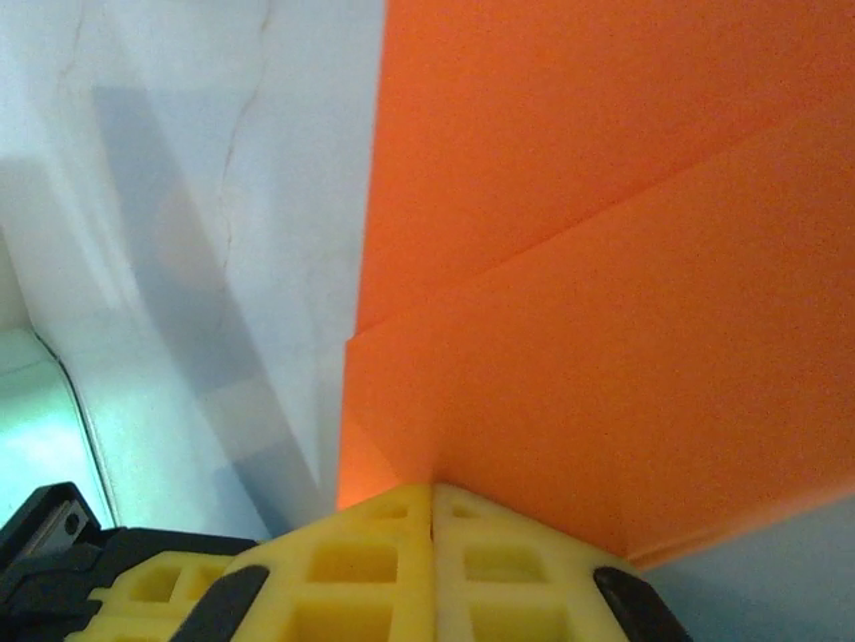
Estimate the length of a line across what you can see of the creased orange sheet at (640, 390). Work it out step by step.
Actual size ≈ 3.9 cm
Endpoints: (566, 231), (710, 540)
Size in the image = √((710 - 566)² + (540 - 231)²) = 341 px
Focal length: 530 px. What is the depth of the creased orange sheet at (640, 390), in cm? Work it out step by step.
Depth = focal length · actual size / size in the image = 530 · 3.9 / 341 = 6.1 cm
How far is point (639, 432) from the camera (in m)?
0.062
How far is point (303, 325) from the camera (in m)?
0.116
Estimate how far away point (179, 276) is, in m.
0.168
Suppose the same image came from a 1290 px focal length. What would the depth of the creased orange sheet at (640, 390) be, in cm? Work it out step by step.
Depth = focal length · actual size / size in the image = 1290 · 3.9 / 341 = 14.8 cm
